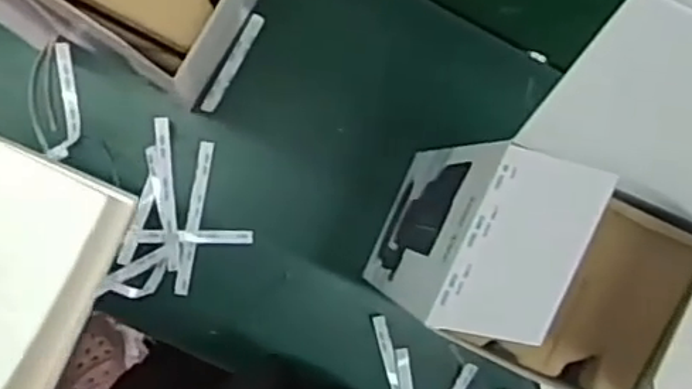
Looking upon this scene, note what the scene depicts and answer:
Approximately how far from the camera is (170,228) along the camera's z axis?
0.648 metres

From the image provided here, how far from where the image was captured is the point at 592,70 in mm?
393

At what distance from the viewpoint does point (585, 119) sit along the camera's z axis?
1.339 ft

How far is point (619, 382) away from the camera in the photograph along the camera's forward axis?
47.0 cm

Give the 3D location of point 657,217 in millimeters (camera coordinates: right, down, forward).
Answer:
(169, 13, 438)

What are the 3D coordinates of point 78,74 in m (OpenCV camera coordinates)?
(-0.211, -0.095, 0.638)

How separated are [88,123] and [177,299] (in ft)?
0.512

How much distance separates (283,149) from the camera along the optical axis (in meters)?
0.654

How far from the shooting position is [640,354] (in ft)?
1.517

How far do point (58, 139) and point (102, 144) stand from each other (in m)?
0.034

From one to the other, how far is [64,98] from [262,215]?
0.180 m

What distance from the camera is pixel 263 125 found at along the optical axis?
65.3cm

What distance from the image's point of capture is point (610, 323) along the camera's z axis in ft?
1.531

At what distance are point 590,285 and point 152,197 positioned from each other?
0.352m

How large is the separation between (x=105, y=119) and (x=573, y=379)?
40.1 cm

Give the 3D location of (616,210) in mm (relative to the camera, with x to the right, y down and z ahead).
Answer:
(151, 9, 450)

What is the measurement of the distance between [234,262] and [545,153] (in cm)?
31.2

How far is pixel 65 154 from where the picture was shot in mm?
635
